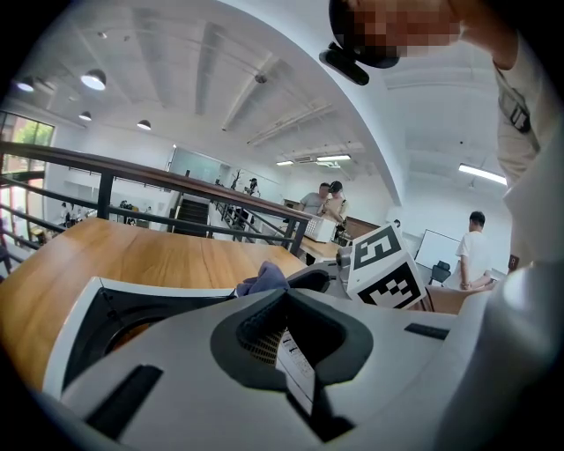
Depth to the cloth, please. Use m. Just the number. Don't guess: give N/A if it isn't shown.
0.17
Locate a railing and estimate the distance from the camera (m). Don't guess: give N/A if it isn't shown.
(175, 181), 0.50 metres
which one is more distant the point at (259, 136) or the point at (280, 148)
point at (280, 148)
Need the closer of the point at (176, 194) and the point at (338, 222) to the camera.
point at (338, 222)
